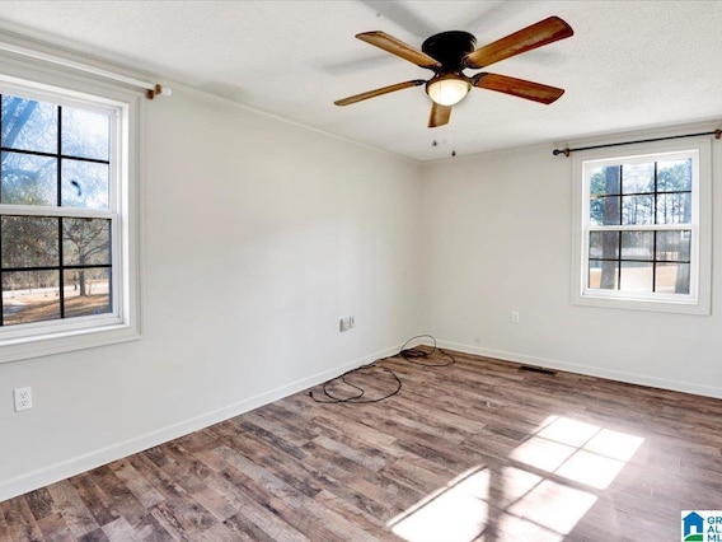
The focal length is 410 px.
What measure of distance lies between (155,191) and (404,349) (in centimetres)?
334

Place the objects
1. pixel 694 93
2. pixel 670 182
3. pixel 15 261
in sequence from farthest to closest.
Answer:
pixel 670 182, pixel 694 93, pixel 15 261

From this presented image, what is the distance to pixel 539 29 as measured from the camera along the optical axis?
61.0 inches

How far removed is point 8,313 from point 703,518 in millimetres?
3664

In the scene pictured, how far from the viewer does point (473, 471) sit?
7.72ft

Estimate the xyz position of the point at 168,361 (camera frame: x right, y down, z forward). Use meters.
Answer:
(-1.29, 0.61, 2.69)

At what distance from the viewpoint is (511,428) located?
2.90 metres

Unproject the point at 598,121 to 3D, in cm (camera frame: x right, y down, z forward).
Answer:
(200, -126, 346)

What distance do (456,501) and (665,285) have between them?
121 inches

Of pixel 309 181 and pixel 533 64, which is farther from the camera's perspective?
pixel 309 181

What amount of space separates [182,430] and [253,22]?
2514 millimetres

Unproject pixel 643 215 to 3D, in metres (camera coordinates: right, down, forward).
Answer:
(2.67, -0.52, 3.88)

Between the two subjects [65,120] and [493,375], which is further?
[493,375]

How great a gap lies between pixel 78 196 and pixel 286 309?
1.70m

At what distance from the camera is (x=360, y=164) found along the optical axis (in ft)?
13.9

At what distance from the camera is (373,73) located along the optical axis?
2503 mm

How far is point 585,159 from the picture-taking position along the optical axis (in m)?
4.04

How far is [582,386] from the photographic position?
3760 mm

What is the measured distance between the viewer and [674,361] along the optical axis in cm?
368

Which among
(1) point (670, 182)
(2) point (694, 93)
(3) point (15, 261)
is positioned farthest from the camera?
(1) point (670, 182)

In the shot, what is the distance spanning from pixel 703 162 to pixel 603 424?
7.90ft

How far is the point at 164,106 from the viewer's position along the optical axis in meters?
2.62

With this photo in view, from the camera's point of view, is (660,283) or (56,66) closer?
(56,66)
